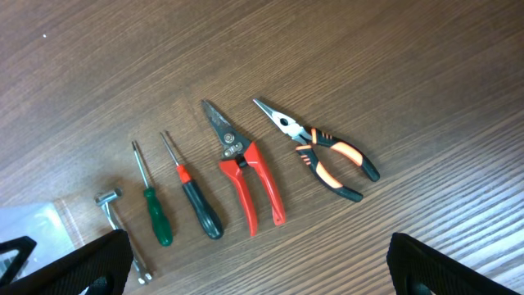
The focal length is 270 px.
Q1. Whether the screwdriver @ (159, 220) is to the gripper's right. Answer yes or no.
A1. no

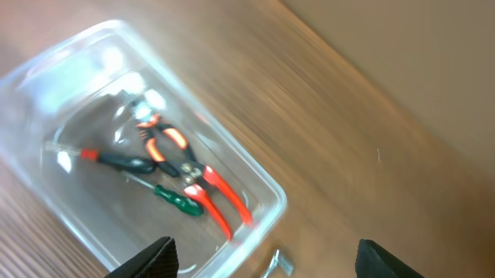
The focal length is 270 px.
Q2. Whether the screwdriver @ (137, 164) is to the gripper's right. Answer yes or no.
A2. no

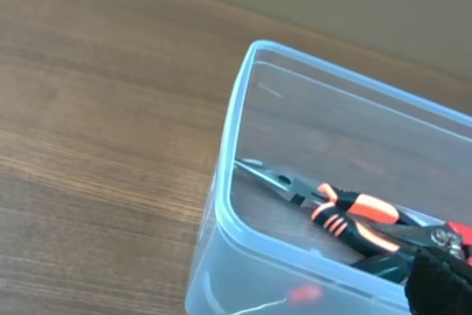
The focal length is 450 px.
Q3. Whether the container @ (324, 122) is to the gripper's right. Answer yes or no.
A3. yes

